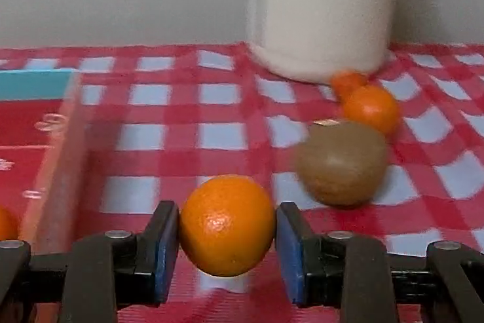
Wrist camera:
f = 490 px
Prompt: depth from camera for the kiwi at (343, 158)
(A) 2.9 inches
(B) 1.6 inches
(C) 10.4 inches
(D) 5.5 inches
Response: C

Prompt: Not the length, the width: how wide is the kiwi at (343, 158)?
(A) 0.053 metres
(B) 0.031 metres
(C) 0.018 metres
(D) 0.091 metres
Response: A

